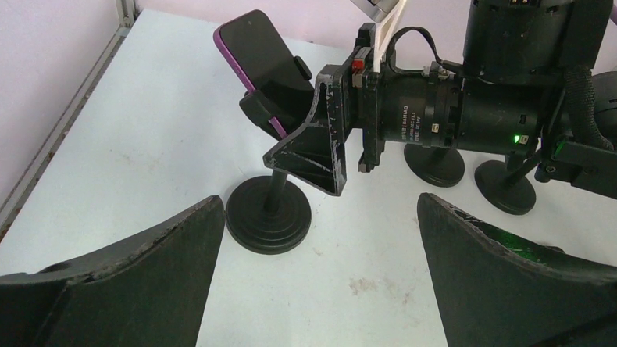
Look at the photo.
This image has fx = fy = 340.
Camera's-eye view: which sideways move, left or right, would risk hitting the phone?
=> left
If the gripper moved left, as seen from its wrist camera, would that carry it toward the phone?
=> yes
